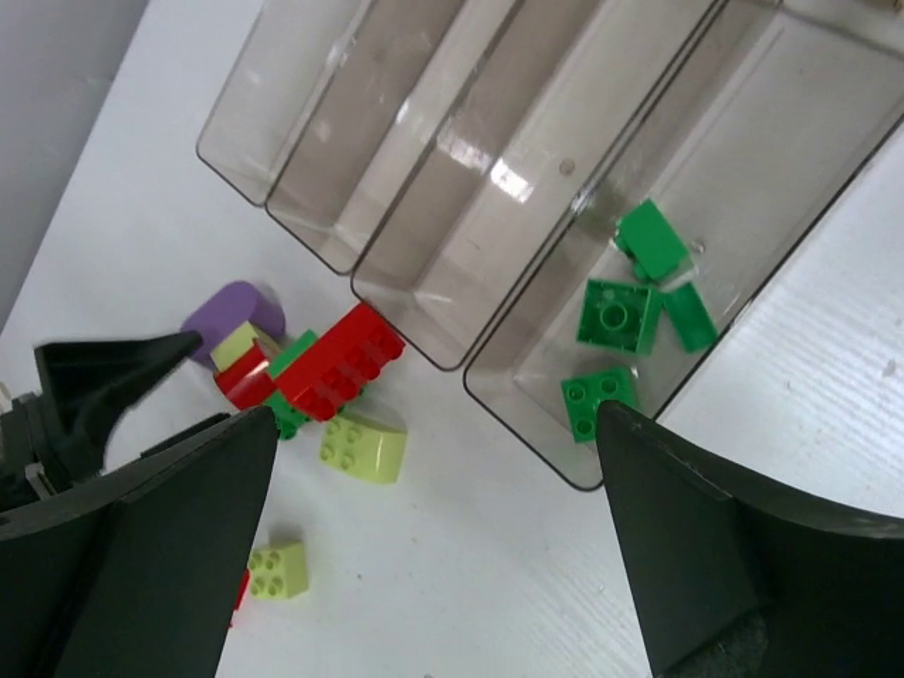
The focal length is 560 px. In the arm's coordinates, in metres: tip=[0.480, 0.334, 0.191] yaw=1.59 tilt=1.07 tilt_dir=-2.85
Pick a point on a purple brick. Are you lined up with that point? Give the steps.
Purple brick: at (240, 302)
Where the gripper would land if it went straight down: (569, 414)
Offset right in the picture ≈ -0.206 m
Offset up in the picture ≈ 0.073 m
Picture right, in the arm's axes = (cos(yaw), sin(yaw)) = (cos(1.59), sin(1.59)) = (-0.019, 1.000)
Picture up, in the arm's axes = (-sin(yaw), cos(yaw)) = (-1.000, -0.019)
Move = offset right × picture right + offset up × picture up = -0.206 × (-0.019, 1.000) + 0.073 × (-1.000, -0.019) = (-0.069, -0.207) m
Goal = tip + move = (0.480, 0.334) + (-0.069, -0.207) = (0.411, 0.127) m
Length of the move = √((-0.069)² + (-0.207)²) = 0.218 m
Lined up (within 0.02 m)? 0.218 ≥ 0.02, so no
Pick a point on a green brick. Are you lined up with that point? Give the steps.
Green brick: at (619, 314)
Where the gripper would land if it went straight down: (569, 414)
Offset right in the picture ≈ 0.027 m
Offset up in the picture ≈ 0.046 m
Picture right, in the arm's axes = (cos(yaw), sin(yaw)) = (cos(1.59), sin(1.59)) = (-0.019, 1.000)
Picture up, in the arm's axes = (-sin(yaw), cos(yaw)) = (-1.000, -0.019)
Move = offset right × picture right + offset up × picture up = 0.027 × (-0.019, 1.000) + 0.046 × (-1.000, -0.019) = (-0.047, 0.026) m
Goal = tip + move = (0.480, 0.334) + (-0.047, 0.026) = (0.433, 0.360) m
Length of the move = √((-0.047)² + 0.026²) = 0.054 m
Lined up (within 0.02 m)? 0.054 ≥ 0.02, so no
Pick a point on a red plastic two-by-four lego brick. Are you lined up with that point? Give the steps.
Red plastic two-by-four lego brick: at (346, 359)
Where the gripper would land if it went straight down: (569, 414)
Offset right in the picture ≈ -0.113 m
Offset up in the picture ≈ 0.031 m
Picture right, in the arm's axes = (cos(yaw), sin(yaw)) = (cos(1.59), sin(1.59)) = (-0.019, 1.000)
Picture up, in the arm's axes = (-sin(yaw), cos(yaw)) = (-1.000, -0.019)
Move = offset right × picture right + offset up × picture up = -0.113 × (-0.019, 1.000) + 0.031 × (-1.000, -0.019) = (-0.029, -0.114) m
Goal = tip + move = (0.480, 0.334) + (-0.029, -0.114) = (0.451, 0.220) m
Length of the move = √((-0.029)² + (-0.114)²) = 0.118 m
Lined up (within 0.02 m)? 0.118 ≥ 0.02, so no
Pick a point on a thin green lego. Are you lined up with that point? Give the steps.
Thin green lego: at (647, 239)
Where the gripper would land if it went straight down: (569, 414)
Offset right in the picture ≈ 0.043 m
Offset up in the picture ≈ 0.076 m
Picture right, in the arm's axes = (cos(yaw), sin(yaw)) = (cos(1.59), sin(1.59)) = (-0.019, 1.000)
Picture up, in the arm's axes = (-sin(yaw), cos(yaw)) = (-1.000, -0.019)
Move = offset right × picture right + offset up × picture up = 0.043 × (-0.019, 1.000) + 0.076 × (-1.000, -0.019) = (-0.077, 0.042) m
Goal = tip + move = (0.480, 0.334) + (-0.077, 0.042) = (0.403, 0.376) m
Length of the move = √((-0.077)² + 0.042²) = 0.088 m
Lined up (within 0.02 m)? 0.088 ≥ 0.02, so no
